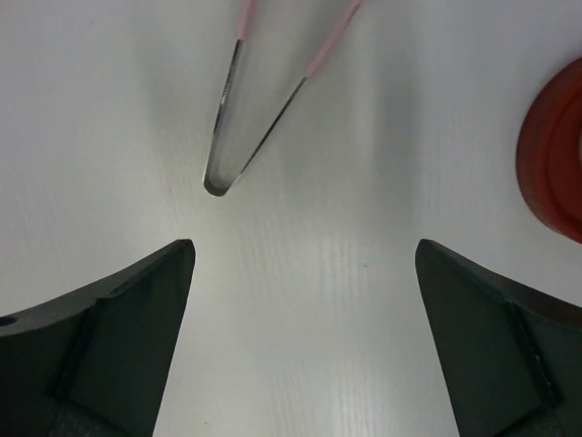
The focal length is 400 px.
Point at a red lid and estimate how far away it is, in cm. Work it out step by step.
Position in the image: (577, 164)
Edges: (571, 63), (571, 239)
Size in the image = 239 - 63 = 176 px
True size ~ 9.8 cm
Distance from the camera = focal length * true size / size in the image = 400 * 9.8 / 176 = 22.3 cm
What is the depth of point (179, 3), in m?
0.205
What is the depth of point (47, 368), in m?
0.068
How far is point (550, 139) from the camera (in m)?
0.211
